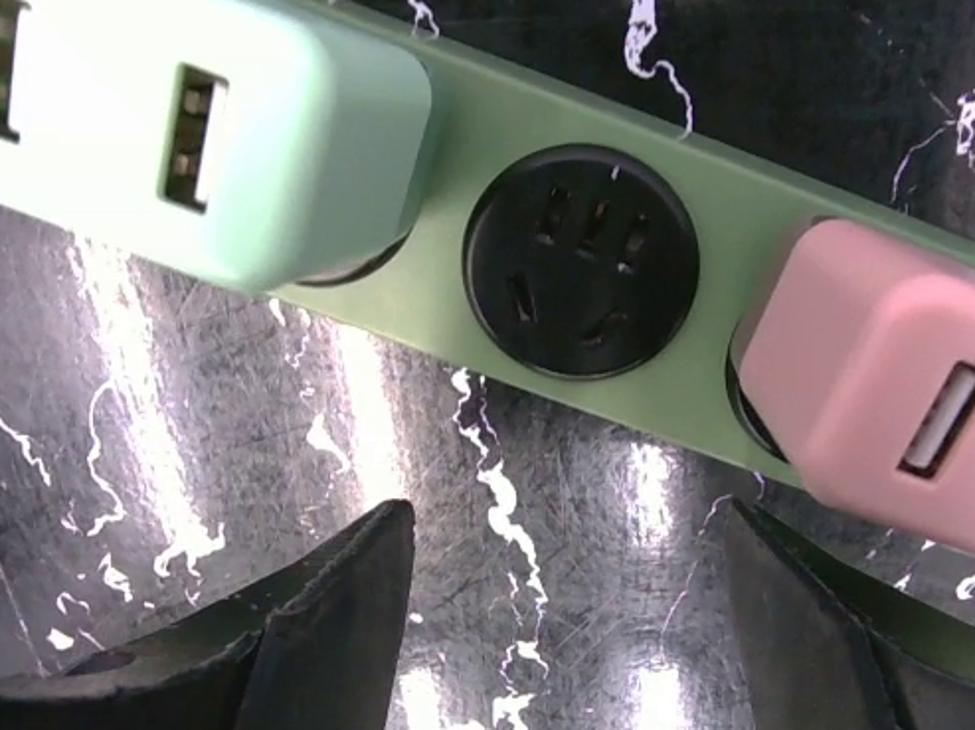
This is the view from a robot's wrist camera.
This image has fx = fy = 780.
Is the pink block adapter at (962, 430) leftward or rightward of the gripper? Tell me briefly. Should be right.
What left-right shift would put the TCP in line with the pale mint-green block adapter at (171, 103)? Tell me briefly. Estimate: 0.034m to the left.
